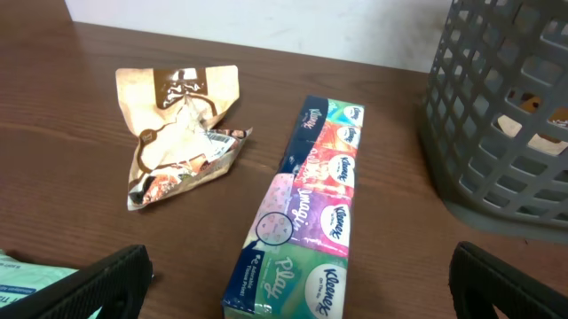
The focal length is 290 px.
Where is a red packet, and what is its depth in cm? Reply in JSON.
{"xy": [326, 175], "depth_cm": 24.9}
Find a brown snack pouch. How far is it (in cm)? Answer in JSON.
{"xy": [176, 101], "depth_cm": 38.2}
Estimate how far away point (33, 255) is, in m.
0.235
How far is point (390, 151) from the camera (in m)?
0.377
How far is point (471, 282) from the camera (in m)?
0.079
